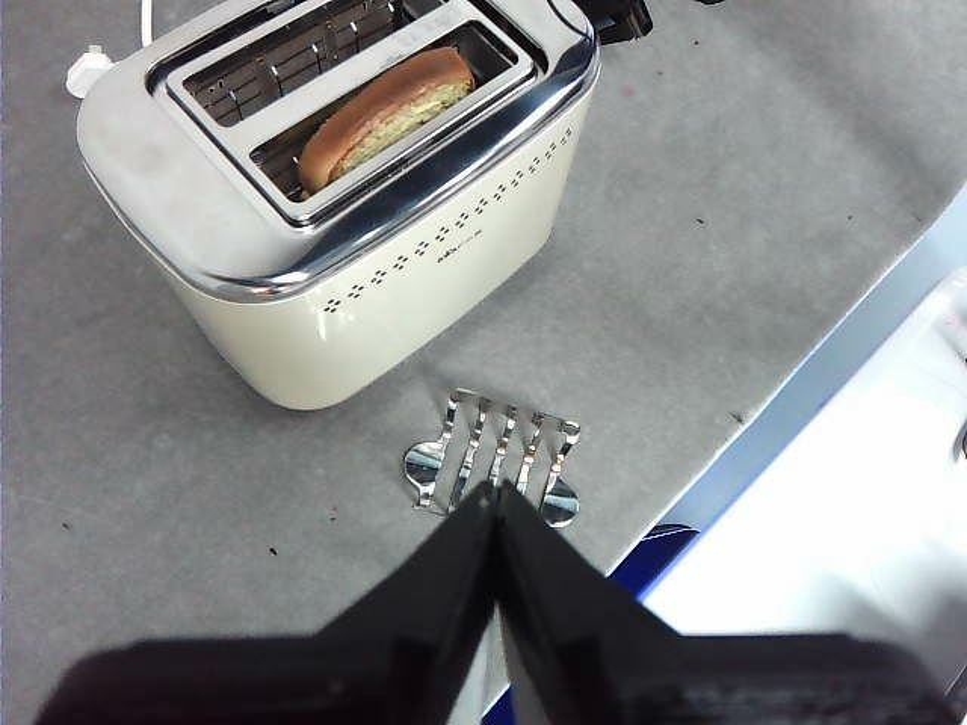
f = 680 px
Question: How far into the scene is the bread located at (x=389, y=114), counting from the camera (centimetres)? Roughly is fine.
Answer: 31

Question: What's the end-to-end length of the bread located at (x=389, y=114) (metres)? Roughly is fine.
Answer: 0.10

